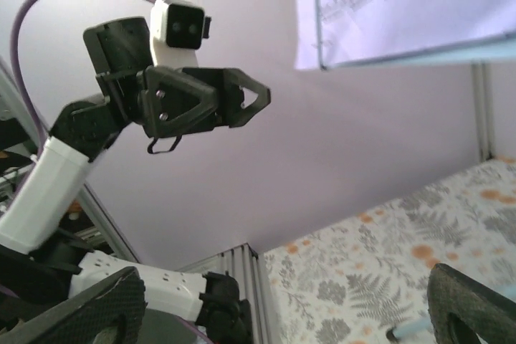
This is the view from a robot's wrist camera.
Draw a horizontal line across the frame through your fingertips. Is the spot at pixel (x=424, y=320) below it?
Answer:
Yes.
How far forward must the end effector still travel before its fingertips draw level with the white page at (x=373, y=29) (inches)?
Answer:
That'd be 5.6 in.
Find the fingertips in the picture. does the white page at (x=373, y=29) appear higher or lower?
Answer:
The white page at (x=373, y=29) is higher in the picture.
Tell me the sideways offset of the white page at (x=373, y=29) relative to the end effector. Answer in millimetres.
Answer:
Around 51 mm to the right.
